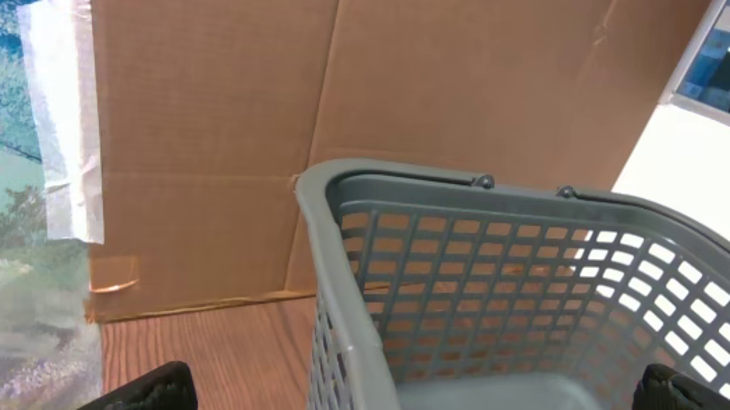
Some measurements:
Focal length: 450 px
Relative to my gripper, is the grey basket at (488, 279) on the left or the right? Answer: right
how far ahead of the gripper tips is the grey basket along its axis
(in cm) Answer: 31
